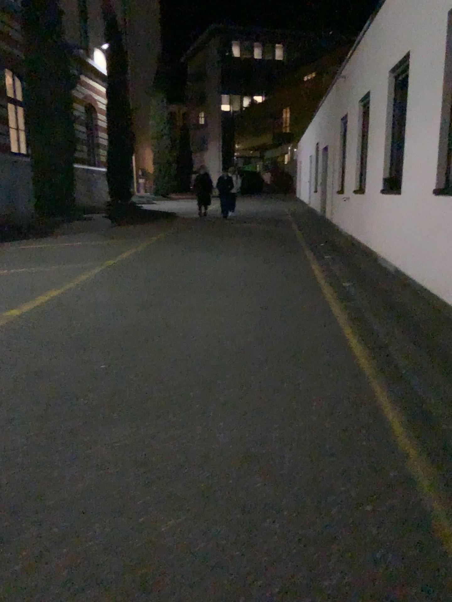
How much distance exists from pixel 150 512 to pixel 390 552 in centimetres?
96

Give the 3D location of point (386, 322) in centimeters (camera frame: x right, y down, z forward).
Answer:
(155, 27, 478)

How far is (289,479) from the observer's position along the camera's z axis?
2.34 meters

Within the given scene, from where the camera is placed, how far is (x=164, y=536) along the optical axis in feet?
6.40

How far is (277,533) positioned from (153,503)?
547 mm

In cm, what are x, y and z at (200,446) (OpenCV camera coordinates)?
(-13, 80, 260)

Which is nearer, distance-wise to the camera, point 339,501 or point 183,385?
point 339,501

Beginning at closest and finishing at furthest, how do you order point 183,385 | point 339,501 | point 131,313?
point 339,501 < point 183,385 < point 131,313

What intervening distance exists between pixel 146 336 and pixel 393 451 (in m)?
2.33

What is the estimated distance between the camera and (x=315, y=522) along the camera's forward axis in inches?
81.0

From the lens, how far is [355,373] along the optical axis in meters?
3.64

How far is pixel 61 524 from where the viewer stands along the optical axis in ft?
6.53

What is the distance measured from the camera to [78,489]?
2.21 m

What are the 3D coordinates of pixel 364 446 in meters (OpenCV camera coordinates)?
(0.75, 0.81, 2.65)

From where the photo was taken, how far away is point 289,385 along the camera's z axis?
341cm

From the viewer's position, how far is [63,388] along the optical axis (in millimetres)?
3246

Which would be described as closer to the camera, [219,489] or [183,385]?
[219,489]

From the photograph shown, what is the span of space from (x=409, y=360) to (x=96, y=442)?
2.48m

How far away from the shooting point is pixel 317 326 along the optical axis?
469 cm

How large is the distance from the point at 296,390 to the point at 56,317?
8.24 ft

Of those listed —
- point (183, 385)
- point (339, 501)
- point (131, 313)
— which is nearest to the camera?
point (339, 501)

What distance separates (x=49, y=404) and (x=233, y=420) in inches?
44.1
